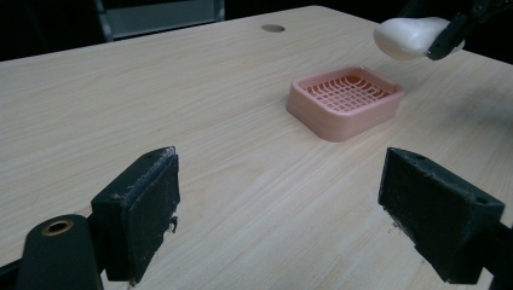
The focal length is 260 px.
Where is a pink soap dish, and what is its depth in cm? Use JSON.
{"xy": [344, 99], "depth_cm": 30.7}
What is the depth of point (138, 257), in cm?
6.7
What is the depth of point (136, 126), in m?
0.267
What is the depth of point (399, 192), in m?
0.088
